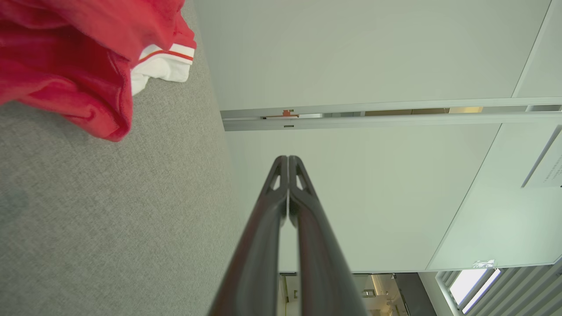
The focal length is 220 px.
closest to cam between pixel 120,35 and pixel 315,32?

Pixel 120,35

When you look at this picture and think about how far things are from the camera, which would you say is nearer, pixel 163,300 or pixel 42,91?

Pixel 42,91

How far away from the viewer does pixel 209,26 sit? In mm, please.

617 mm

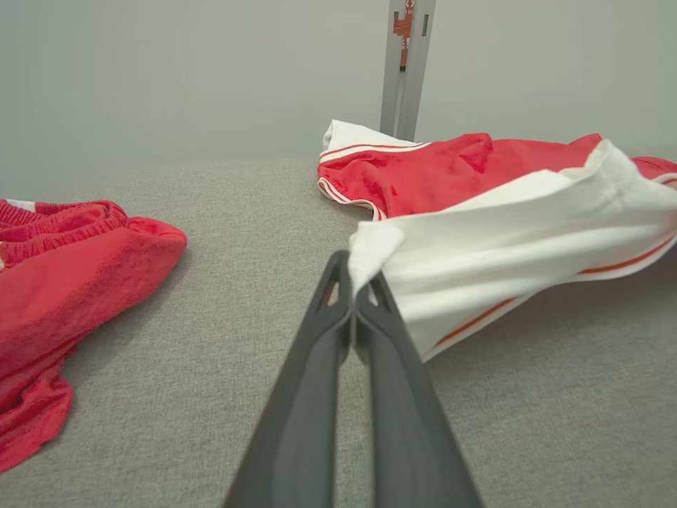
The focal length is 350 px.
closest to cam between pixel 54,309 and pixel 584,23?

Pixel 54,309

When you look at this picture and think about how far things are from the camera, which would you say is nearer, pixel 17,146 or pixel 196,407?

Pixel 196,407

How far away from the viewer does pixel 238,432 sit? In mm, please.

173 mm

